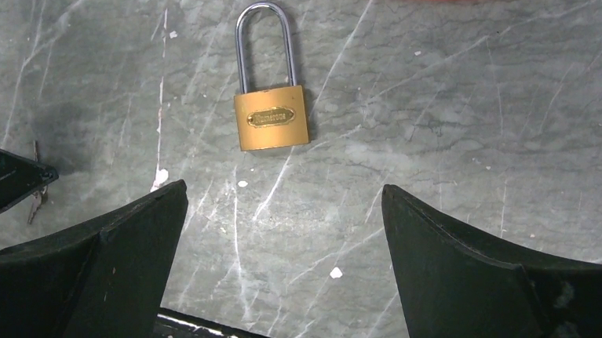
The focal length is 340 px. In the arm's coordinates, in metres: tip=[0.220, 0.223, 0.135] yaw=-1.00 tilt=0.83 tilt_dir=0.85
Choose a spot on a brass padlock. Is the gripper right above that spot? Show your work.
Brass padlock: at (269, 110)
Where the gripper would land: (335, 160)
Error right in the image ≈ -0.048 m
Error up in the image ≈ 0.039 m
Image right, in the arm's axes = (cos(yaw), sin(yaw)) = (cos(-1.00), sin(-1.00)) = (0.540, -0.841)
Image up, in the arm's axes = (-sin(yaw), cos(yaw)) = (0.841, 0.540)
Move = error right × image right + error up × image up = -0.048 × (0.540, -0.841) + 0.039 × (0.841, 0.540) = (0.007, 0.061) m
New position = tip + move = (0.220, 0.223) + (0.007, 0.061) = (0.227, 0.284) m
Length of the move = √(0.007² + 0.061²) = 0.061 m
Lined up (within 0.02 m)? 0.061 ≥ 0.02, so no
